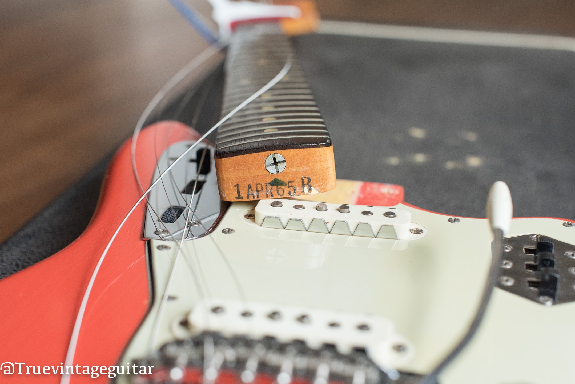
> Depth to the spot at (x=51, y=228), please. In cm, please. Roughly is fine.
approximately 63 cm
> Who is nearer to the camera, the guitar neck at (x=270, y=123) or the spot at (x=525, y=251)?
the spot at (x=525, y=251)
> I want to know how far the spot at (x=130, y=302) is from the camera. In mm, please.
approximately 408 mm
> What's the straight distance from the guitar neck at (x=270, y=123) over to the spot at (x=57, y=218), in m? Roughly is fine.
approximately 0.24 m
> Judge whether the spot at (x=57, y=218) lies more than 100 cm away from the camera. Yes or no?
no
